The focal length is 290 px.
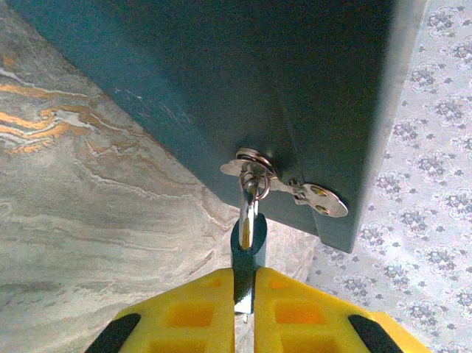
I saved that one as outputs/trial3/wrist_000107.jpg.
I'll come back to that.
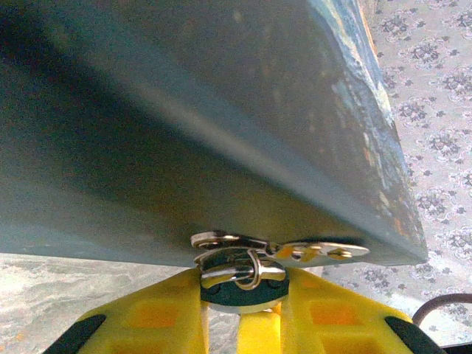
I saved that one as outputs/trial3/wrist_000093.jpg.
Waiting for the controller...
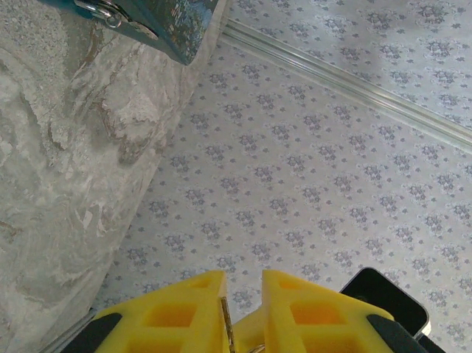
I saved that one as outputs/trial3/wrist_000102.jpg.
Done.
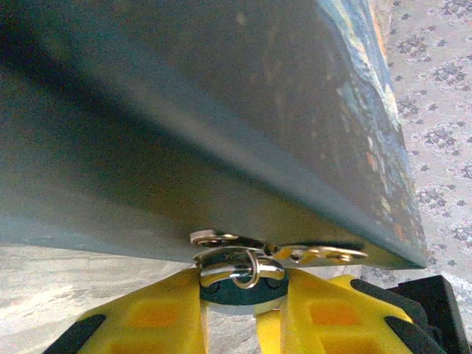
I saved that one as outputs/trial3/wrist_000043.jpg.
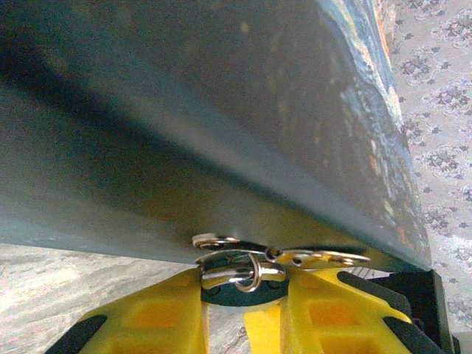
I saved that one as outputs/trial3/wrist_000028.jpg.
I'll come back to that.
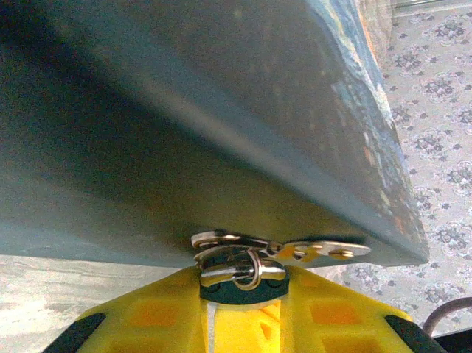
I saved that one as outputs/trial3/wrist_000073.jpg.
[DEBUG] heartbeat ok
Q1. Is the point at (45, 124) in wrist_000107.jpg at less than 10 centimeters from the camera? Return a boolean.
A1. true

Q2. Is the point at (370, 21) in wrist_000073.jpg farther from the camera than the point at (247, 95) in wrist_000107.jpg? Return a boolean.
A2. true

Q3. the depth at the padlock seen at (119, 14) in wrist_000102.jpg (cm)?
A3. 15.8

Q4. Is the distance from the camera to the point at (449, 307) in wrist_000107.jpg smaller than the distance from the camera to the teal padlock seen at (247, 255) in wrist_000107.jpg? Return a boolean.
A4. false

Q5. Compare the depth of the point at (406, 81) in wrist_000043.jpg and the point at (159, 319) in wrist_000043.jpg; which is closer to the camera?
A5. point at (159, 319) in wrist_000043.jpg

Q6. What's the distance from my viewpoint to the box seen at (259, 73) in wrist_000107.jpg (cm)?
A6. 4.5

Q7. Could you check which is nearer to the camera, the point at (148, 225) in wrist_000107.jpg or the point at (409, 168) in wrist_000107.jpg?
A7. point at (148, 225) in wrist_000107.jpg

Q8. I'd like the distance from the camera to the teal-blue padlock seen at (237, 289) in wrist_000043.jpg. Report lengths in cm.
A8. 8.3

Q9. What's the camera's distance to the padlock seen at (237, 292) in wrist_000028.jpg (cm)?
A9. 8.2

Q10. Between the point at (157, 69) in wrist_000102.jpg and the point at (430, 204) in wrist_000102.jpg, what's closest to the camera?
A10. point at (157, 69) in wrist_000102.jpg

